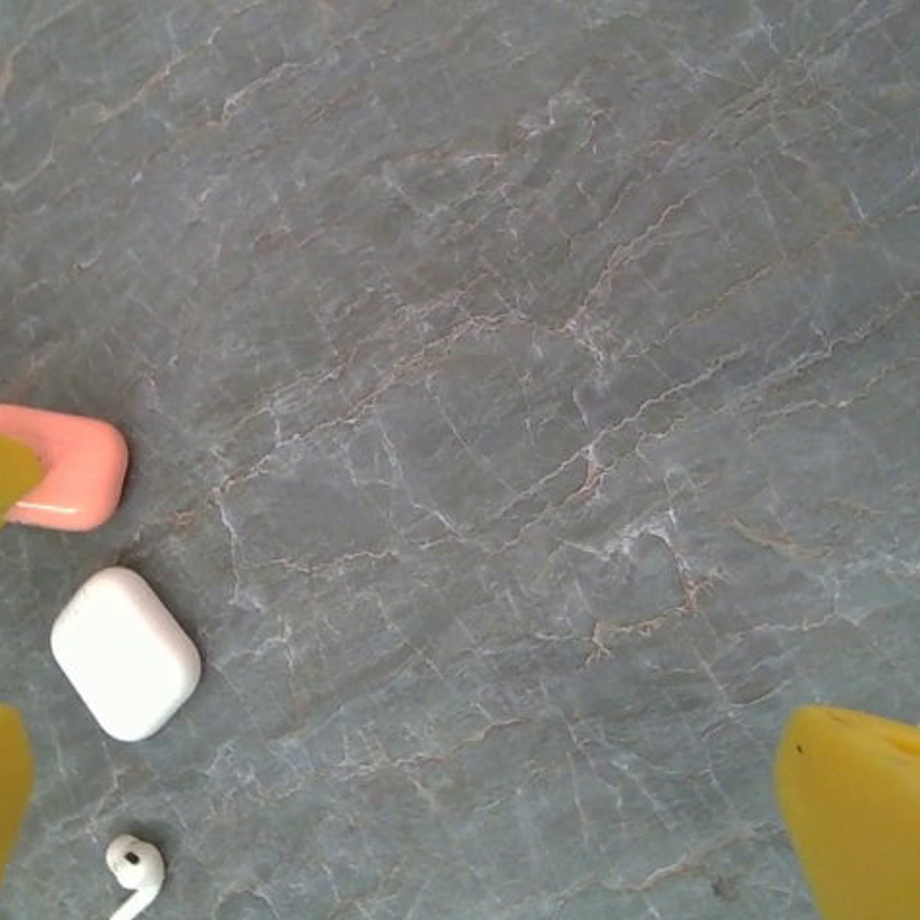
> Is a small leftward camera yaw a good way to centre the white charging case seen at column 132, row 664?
yes
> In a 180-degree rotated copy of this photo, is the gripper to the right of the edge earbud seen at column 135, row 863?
no
